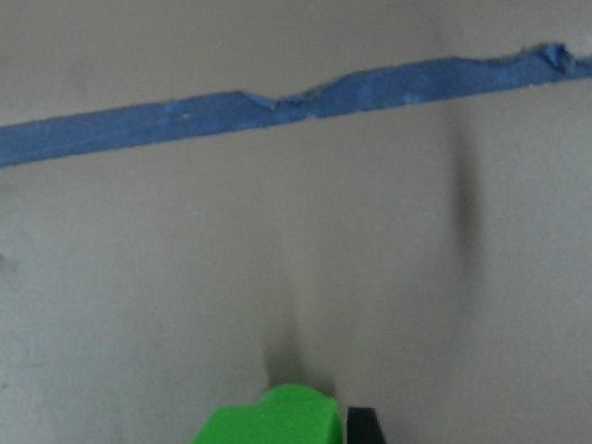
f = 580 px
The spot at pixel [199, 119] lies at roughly 0.148 m from the camera.
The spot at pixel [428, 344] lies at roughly 0.161 m from the camera.
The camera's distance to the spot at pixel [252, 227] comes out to 0.154 m.
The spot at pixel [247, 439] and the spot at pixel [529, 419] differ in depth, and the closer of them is the spot at pixel [247, 439].
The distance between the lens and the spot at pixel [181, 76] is 0.146 m.
